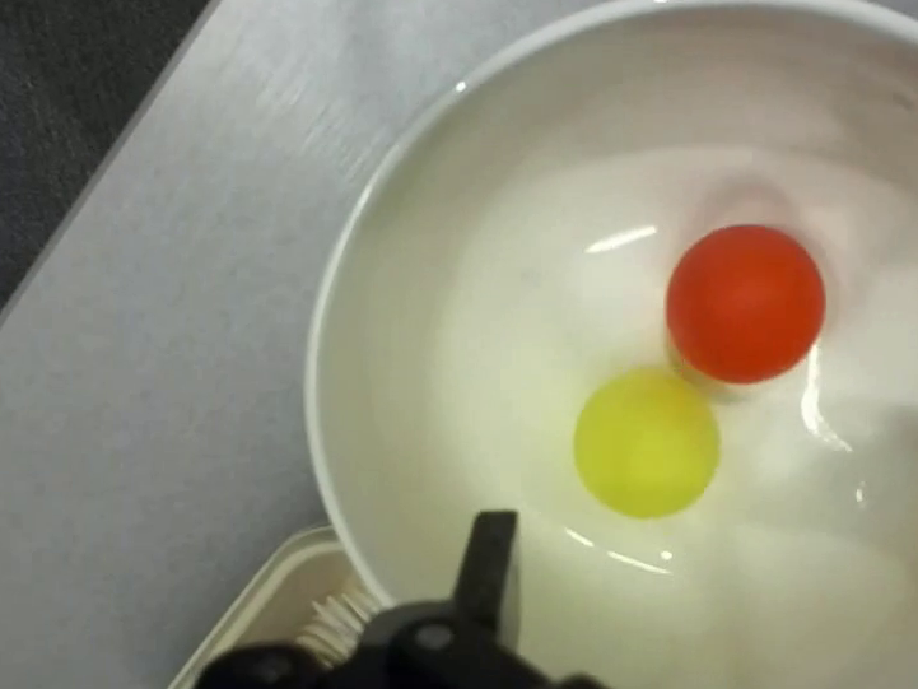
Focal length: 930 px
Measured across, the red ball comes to four centimetres.
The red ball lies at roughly twenty-two centimetres from the camera.
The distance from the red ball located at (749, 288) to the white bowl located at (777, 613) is nine centimetres.
